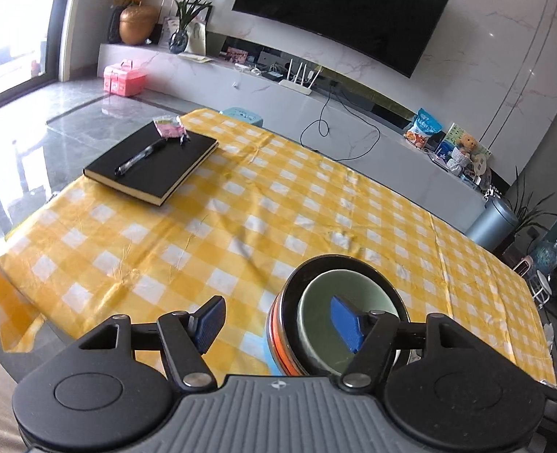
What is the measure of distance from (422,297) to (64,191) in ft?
1.85

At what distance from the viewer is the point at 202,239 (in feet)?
1.06

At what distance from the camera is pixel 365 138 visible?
1482 millimetres

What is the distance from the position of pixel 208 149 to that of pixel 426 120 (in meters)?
1.60

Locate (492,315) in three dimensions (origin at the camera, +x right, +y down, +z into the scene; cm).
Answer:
(45.5, 18.2, 41.9)

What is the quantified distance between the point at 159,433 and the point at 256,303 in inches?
9.88

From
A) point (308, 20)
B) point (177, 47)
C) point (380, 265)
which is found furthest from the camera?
point (177, 47)

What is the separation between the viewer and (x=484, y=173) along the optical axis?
4.915 feet

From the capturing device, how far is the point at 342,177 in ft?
1.89

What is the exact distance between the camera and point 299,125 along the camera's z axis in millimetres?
1537

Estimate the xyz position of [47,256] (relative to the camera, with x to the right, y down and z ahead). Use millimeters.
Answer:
(-261, 30, 222)

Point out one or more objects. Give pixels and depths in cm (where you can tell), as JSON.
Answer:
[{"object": "green bowl", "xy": [326, 308]}, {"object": "bench", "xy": [240, 219], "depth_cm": 37.3}]

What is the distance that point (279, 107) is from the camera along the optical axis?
4.940ft

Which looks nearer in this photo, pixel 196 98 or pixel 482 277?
pixel 482 277

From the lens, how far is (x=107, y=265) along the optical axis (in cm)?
25.0

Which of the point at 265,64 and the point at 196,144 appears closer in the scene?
the point at 196,144

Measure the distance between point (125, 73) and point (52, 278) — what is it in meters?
1.69

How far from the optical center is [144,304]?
23.7cm
